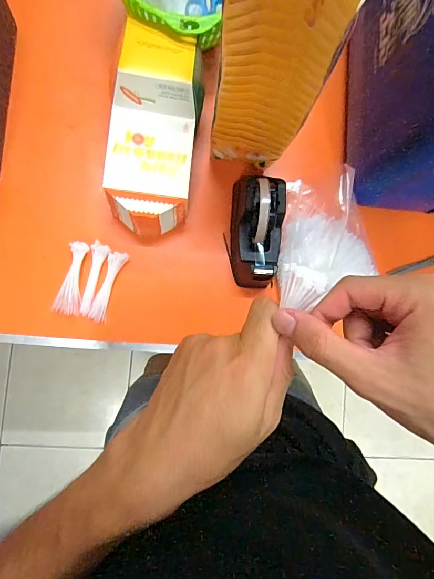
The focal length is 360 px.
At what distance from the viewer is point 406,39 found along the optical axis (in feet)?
1.33

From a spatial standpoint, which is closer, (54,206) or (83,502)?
(83,502)

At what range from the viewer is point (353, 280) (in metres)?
0.20

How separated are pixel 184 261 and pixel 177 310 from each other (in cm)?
7.8

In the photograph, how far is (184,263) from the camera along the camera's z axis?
21.25 inches

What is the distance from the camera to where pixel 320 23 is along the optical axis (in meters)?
0.27

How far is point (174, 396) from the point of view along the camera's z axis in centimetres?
21.7

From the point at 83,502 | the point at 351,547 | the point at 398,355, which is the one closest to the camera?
the point at 398,355

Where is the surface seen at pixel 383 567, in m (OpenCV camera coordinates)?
(0.160, 0.268, 0.350)

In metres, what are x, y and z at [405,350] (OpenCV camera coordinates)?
(0.095, 0.031, 0.184)

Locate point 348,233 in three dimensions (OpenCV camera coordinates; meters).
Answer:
(0.197, -0.084, 0.545)

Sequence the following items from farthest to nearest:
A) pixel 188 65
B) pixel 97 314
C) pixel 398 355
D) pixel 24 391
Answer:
1. pixel 24 391
2. pixel 97 314
3. pixel 188 65
4. pixel 398 355

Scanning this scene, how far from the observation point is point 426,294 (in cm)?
18.1

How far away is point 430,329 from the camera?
178 millimetres

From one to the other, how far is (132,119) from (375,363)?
1.380 ft

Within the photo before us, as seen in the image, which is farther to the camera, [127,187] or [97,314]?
[97,314]

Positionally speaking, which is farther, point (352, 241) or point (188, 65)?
point (352, 241)

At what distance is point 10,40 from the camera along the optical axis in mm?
512

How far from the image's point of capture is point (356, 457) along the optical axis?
0.48m

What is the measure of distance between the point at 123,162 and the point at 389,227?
16.60 inches

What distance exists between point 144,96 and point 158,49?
5.9 centimetres

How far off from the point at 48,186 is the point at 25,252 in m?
0.10

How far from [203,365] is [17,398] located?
127.0 cm
